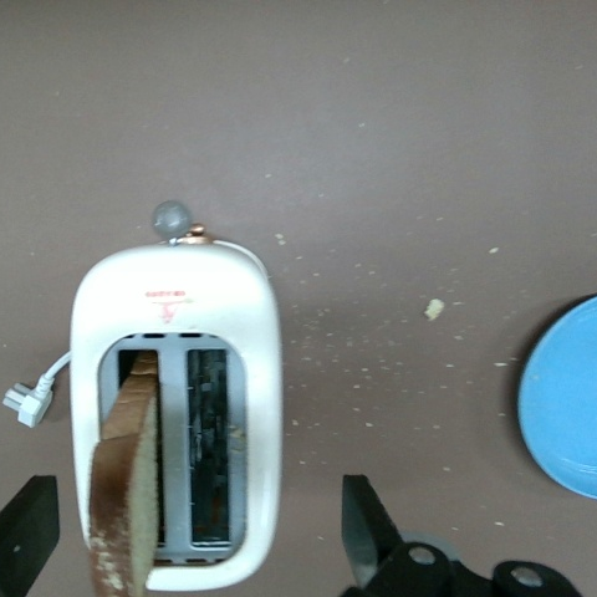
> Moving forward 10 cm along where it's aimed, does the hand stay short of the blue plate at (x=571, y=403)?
yes
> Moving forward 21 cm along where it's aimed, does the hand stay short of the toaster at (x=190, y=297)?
no
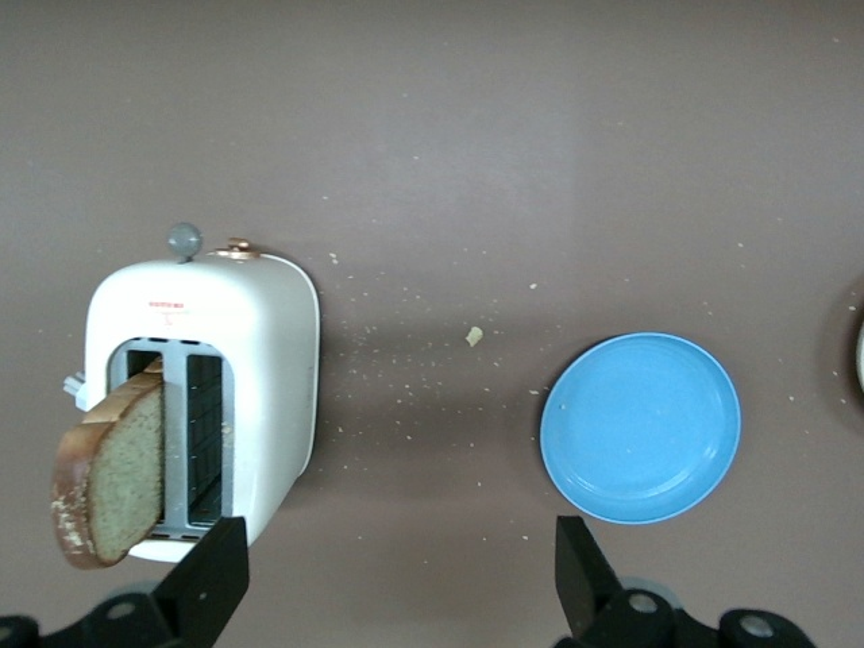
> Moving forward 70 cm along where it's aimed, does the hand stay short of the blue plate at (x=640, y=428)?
no
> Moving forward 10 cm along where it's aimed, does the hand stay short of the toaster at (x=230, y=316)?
yes
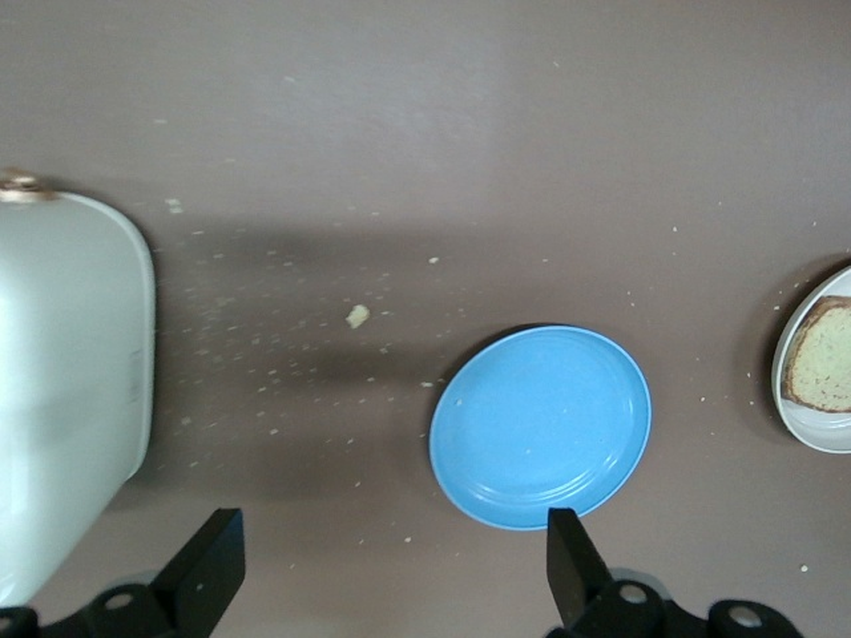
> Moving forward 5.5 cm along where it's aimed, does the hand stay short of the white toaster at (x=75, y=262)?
yes
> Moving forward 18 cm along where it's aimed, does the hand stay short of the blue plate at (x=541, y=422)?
yes
